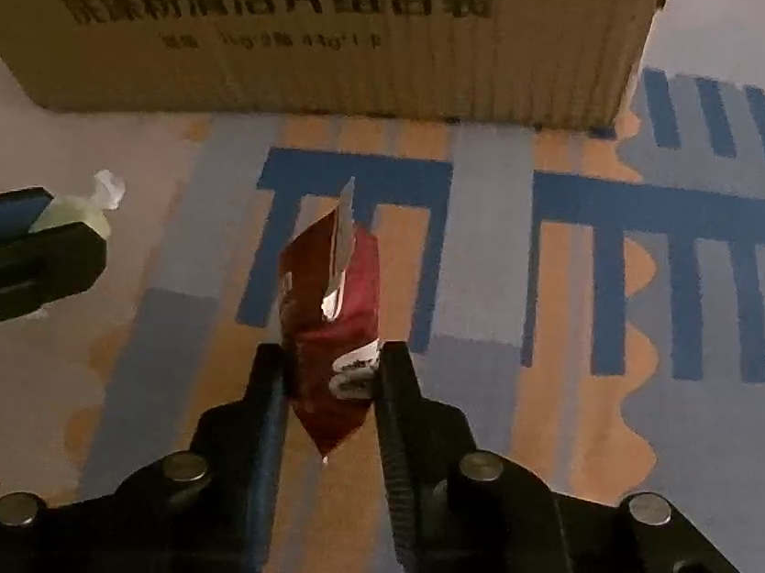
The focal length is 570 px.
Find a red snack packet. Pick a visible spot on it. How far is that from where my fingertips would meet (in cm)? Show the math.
Where the fingertips would meet: pixel (335, 362), depth ≈ 12.9 cm
Red snack packet: pixel (329, 264), depth ≈ 10.6 cm
Forward = object depth - fingertip depth = 10.6 - 12.9 = -2.3 cm
Right of the fingertips ≈ -0.1 cm
Down from the fingertips ≈ -2.6 cm
Total distance = √(forward² + right² + down²) = √((-2.3)² + (-0.1)² + (-2.6)²) = 3.5 cm
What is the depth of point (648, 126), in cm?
17.1
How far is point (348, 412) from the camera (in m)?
0.108
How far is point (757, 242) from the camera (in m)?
0.141
